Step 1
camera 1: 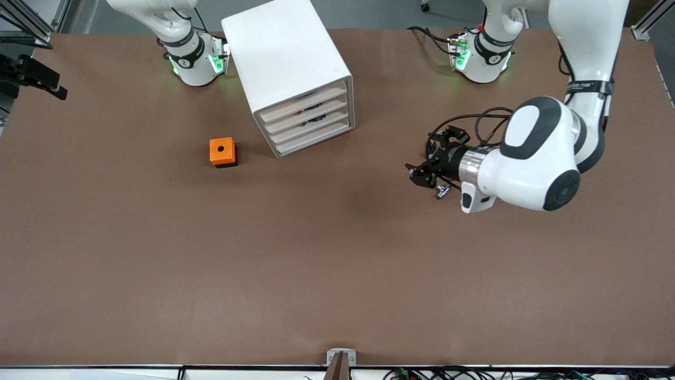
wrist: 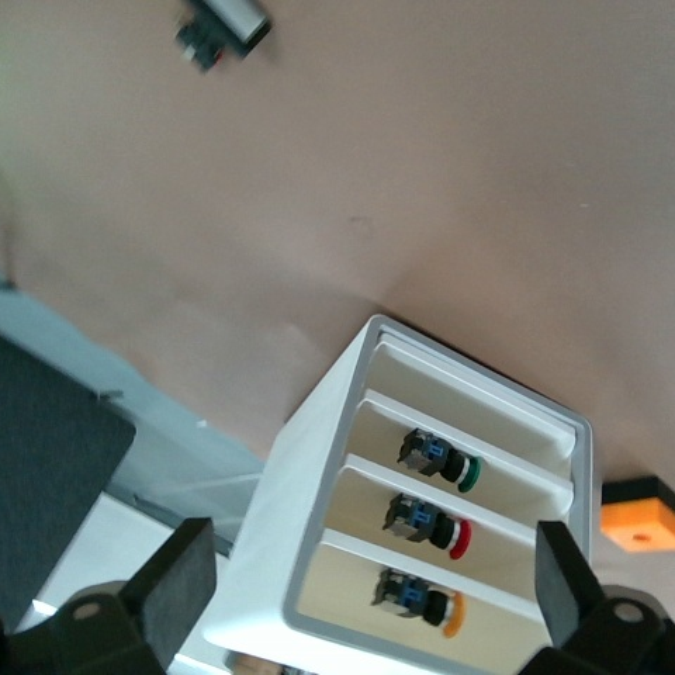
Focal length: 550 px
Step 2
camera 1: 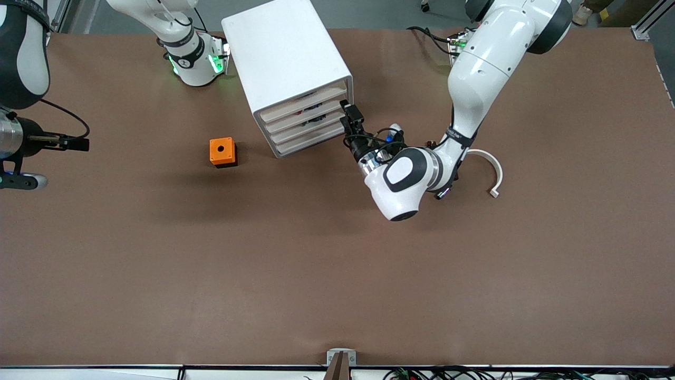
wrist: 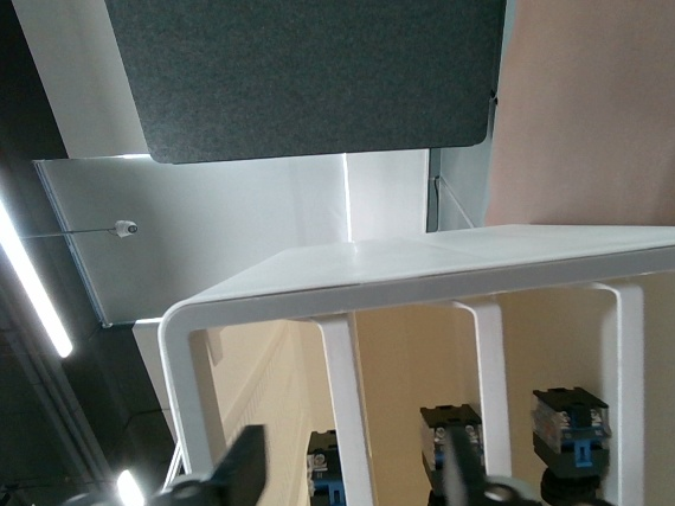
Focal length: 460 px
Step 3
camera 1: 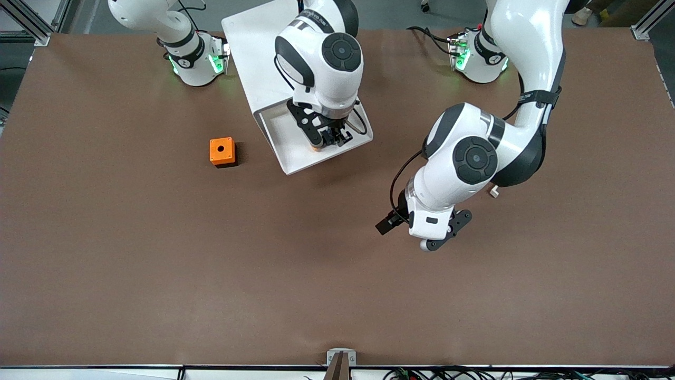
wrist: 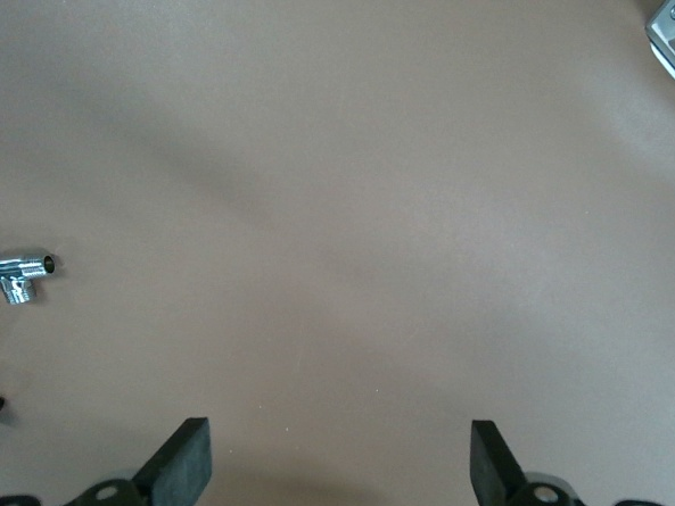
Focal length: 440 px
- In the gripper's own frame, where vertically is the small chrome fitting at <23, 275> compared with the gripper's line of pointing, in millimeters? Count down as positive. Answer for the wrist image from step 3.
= -48
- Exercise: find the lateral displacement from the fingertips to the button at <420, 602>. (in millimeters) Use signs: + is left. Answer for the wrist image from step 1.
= -20
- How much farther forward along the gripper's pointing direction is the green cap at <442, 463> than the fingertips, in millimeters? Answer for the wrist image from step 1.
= 364
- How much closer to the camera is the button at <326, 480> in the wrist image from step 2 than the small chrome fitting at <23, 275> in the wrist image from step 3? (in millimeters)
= 102
